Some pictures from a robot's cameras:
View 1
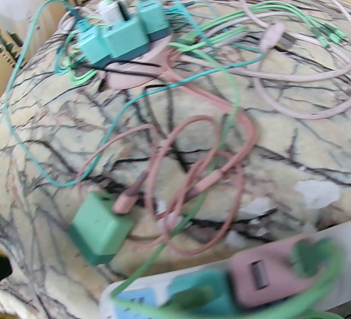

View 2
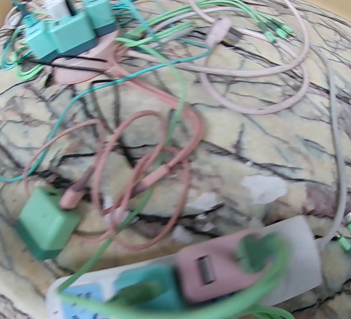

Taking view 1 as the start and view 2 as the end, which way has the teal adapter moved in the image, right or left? left
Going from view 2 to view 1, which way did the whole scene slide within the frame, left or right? right
